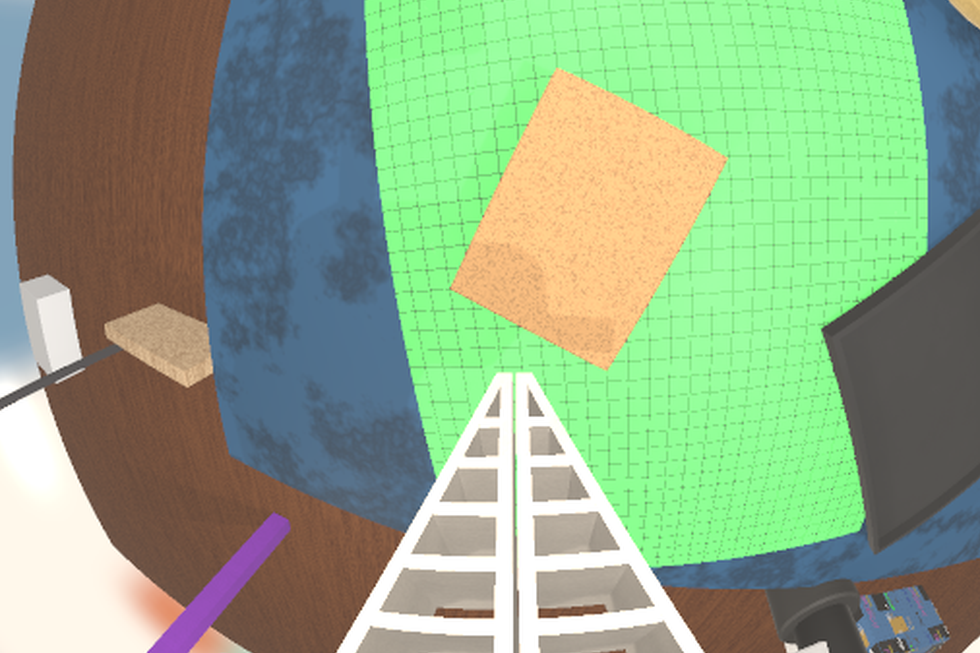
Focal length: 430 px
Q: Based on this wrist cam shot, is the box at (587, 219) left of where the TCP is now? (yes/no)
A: No
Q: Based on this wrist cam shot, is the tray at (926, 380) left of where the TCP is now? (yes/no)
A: No
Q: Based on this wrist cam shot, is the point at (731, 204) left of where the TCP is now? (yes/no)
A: No
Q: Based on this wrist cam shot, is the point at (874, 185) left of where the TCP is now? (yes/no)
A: No
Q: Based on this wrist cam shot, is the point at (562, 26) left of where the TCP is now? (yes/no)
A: No
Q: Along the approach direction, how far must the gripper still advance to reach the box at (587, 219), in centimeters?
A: 6.8
